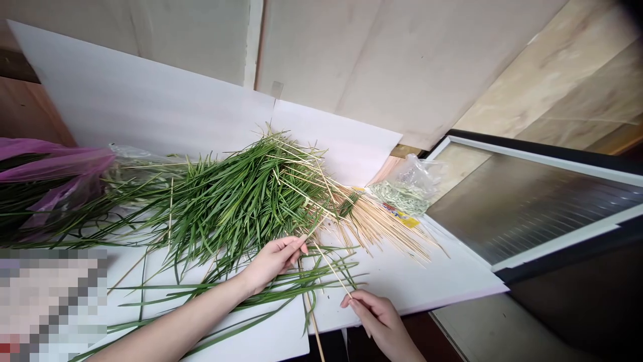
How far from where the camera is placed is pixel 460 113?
64.5cm

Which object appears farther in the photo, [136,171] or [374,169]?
[374,169]

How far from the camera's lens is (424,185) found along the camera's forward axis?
62.9 cm

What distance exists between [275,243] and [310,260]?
0.123 meters

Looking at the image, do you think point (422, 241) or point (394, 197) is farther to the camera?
point (394, 197)

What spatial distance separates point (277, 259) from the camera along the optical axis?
0.252 m

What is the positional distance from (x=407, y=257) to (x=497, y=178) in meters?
0.535

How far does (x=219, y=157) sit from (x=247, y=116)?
0.617ft

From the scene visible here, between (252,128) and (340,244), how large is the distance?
0.517 meters

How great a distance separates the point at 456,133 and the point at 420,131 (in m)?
0.123

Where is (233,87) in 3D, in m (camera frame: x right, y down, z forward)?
(-0.233, -0.366, 0.458)

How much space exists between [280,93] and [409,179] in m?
0.618

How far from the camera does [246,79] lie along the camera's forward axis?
45.1 cm

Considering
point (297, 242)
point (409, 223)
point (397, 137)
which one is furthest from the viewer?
point (397, 137)

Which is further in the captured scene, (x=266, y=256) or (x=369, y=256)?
(x=369, y=256)

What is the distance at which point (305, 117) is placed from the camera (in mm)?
556

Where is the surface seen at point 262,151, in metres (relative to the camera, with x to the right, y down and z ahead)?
(-0.142, -0.115, 0.434)

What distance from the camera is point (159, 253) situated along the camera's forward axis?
28.6cm

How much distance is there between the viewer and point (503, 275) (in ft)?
1.546

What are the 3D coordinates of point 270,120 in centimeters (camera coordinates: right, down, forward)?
(-14.7, -27.3, 52.2)

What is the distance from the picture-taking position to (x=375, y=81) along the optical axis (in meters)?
0.516

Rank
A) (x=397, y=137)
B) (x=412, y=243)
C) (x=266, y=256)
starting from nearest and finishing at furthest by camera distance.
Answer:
(x=266, y=256) → (x=412, y=243) → (x=397, y=137)

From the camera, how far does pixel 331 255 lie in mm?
376
